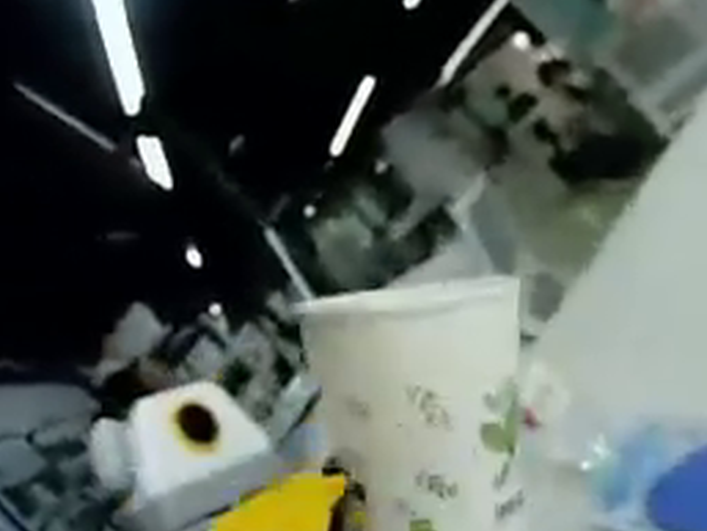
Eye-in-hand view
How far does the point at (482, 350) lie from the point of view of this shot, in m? Roughly 0.14 m.
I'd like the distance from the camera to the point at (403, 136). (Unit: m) I'd say 5.00 m.
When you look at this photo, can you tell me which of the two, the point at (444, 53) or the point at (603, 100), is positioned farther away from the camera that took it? The point at (444, 53), it's more distant.
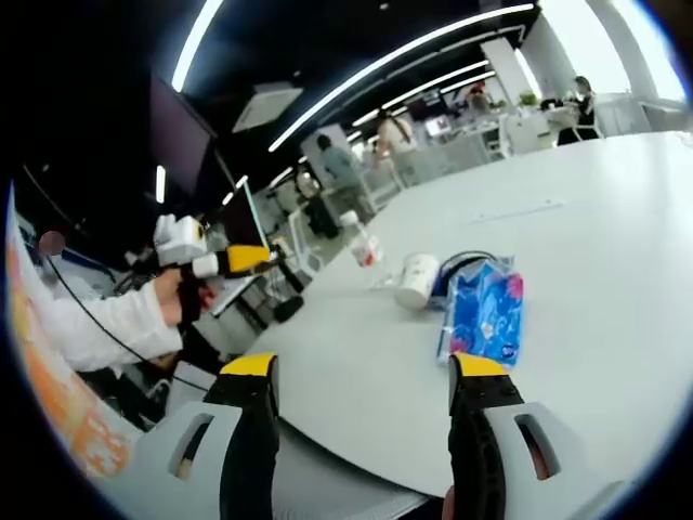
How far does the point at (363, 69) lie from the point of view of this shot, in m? Roughly 3.19 m.
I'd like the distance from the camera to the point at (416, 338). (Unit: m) I'd say 0.33 m.
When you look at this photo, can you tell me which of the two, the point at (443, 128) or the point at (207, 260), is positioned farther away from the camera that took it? The point at (443, 128), it's more distant.
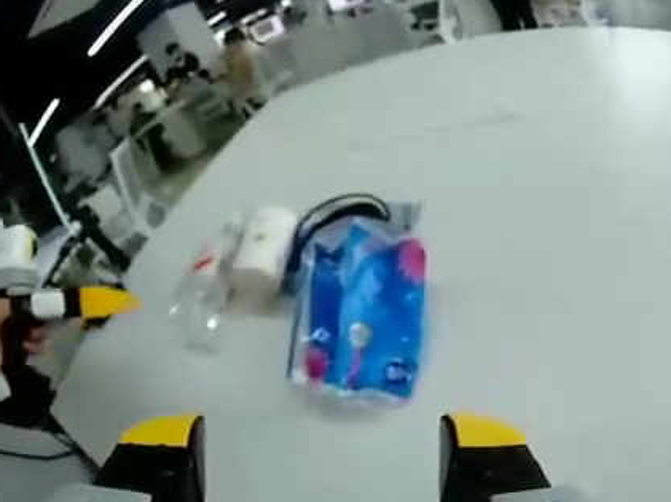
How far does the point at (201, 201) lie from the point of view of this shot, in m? Roughly 0.68 m.
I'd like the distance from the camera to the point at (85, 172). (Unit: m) I'd say 3.81 m.
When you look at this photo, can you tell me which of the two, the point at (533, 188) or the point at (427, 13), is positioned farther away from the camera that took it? The point at (427, 13), it's more distant.
